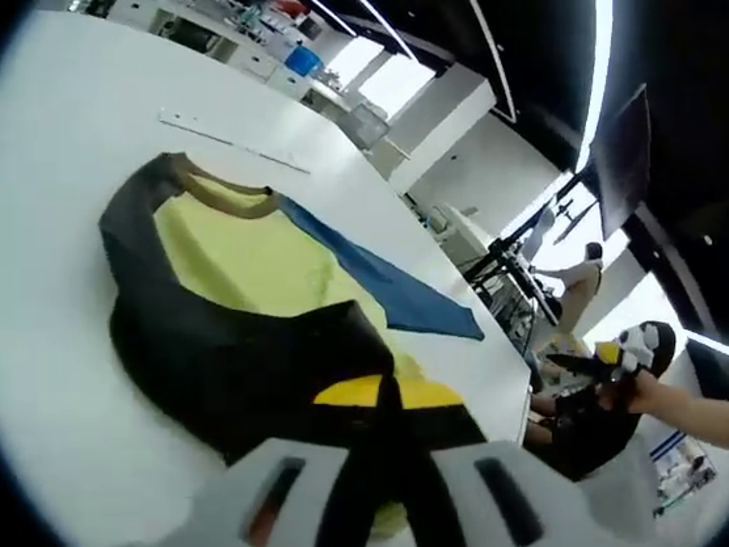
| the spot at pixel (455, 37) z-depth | 293.2 cm. |
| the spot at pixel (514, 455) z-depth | 5.0 cm. |
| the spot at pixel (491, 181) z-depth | 454.8 cm. |
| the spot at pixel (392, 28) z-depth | 399.2 cm. |
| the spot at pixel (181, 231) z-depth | 18.2 cm. |
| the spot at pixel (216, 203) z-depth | 24.0 cm. |
